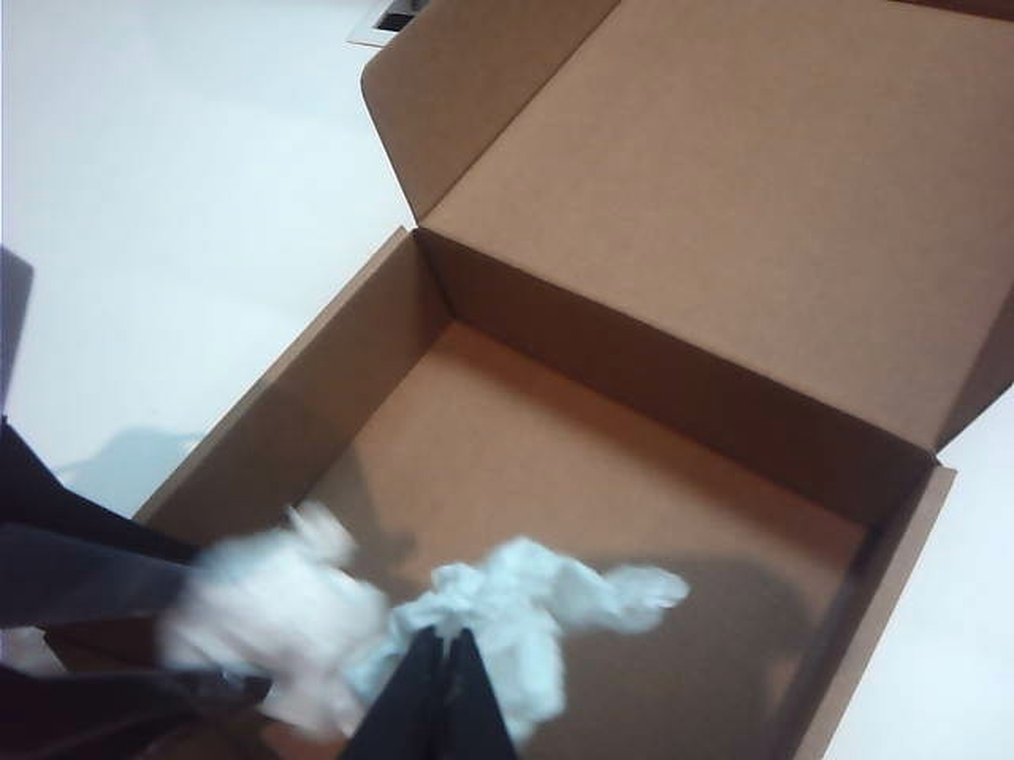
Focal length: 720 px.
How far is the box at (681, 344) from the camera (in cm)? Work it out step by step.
Actual size ≈ 19.9 cm
Endpoints: (414, 209), (949, 481)
Apparent size = √((949 - 414)² + (481 - 209)²) = 600 px
Distance from the camera = focal length · actual size / apparent size = 720 · 19.9 / 600 = 23.9 cm
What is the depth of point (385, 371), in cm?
30.5
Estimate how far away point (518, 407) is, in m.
0.296
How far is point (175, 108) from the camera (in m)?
0.459
